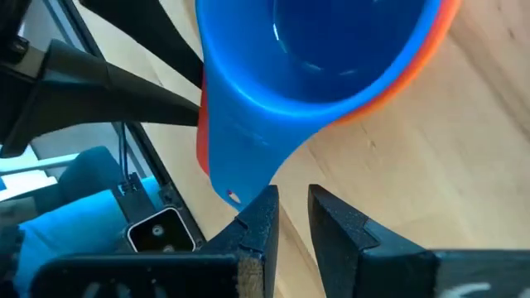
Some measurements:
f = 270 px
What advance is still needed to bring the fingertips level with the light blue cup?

Approximately 3.6 cm

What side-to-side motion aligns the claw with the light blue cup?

0.6 cm to the right

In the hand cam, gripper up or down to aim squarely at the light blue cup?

Up

